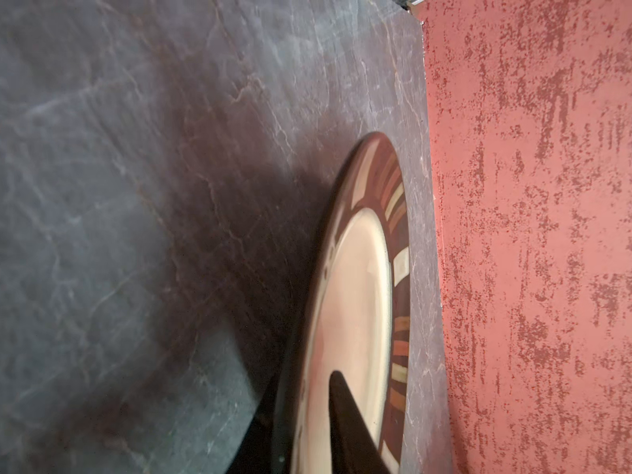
distance from camera to the surface at (444, 32)?
a. 66.1 cm b. 136.6 cm c. 32.0 cm
=> c
how far away is the surface at (521, 426) from the camera in this shot
a. 80.1 cm b. 21.0 cm c. 41.0 cm
=> c
Distance of the surface at (237, 185) from the lens?
a. 22.4 cm b. 42.8 cm c. 81.8 cm d. 11.8 cm
=> d
Looking at this photo, is the surface at (601, 207) or the surface at (299, 166) farther from where the picture was taken?
a. the surface at (299, 166) b. the surface at (601, 207)
=> b
Find which of the surface at (543, 247) and the surface at (404, 244) lies farther from the camera.
a. the surface at (543, 247) b. the surface at (404, 244)
=> a
Please estimate how far the surface at (543, 247) lies from the surface at (299, 166).
a. 33.6 cm b. 22.4 cm c. 50.4 cm d. 15.0 cm
=> a
